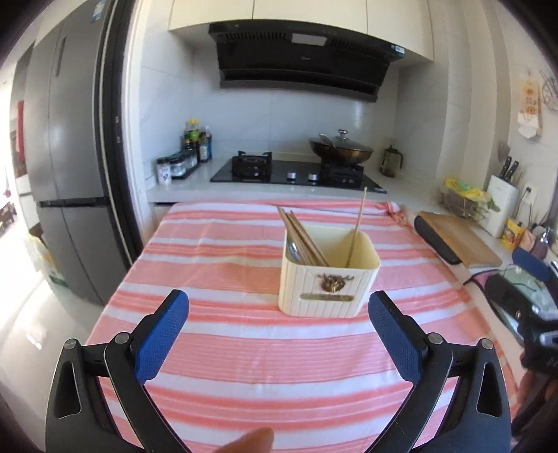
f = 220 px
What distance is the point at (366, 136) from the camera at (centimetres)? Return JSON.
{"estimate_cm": 116.7}
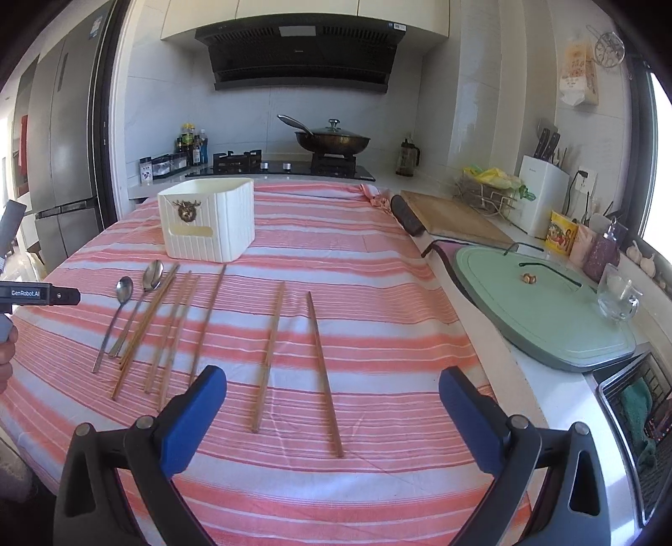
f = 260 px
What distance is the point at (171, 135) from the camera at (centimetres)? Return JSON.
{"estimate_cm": 94.9}
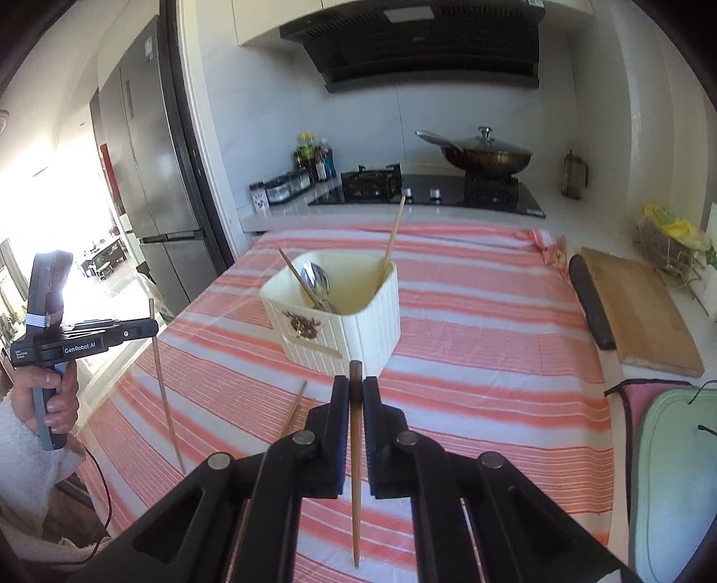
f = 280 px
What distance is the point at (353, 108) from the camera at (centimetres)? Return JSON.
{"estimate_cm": 101.0}
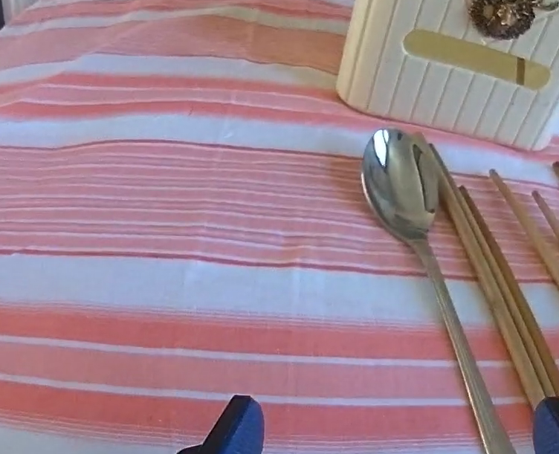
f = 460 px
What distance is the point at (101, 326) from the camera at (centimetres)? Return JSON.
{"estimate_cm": 17.2}
